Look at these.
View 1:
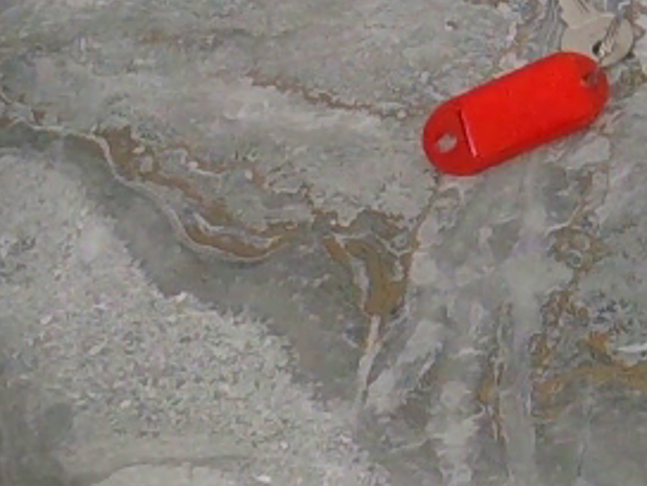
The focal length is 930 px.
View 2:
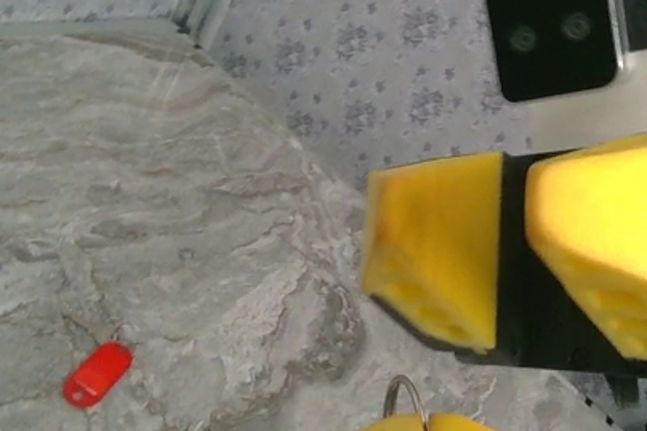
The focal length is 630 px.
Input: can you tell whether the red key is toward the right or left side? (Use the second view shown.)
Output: left
